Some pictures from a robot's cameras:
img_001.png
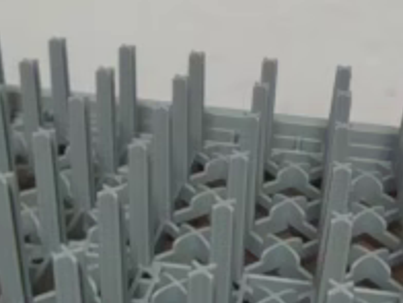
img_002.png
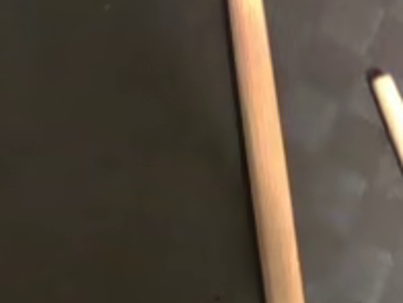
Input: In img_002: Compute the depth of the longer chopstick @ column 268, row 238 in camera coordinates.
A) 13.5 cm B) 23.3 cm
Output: A
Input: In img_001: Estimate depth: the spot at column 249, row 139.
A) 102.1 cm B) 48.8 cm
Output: B
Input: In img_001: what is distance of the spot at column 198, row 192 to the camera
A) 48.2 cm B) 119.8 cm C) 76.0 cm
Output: A
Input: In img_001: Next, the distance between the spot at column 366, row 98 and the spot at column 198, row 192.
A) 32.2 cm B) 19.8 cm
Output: B
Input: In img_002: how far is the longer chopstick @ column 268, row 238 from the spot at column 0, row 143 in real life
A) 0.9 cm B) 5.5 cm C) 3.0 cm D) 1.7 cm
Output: B
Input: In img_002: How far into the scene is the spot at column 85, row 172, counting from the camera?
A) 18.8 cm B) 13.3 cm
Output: B
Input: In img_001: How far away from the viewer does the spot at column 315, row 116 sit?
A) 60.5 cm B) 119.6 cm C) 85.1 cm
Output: A
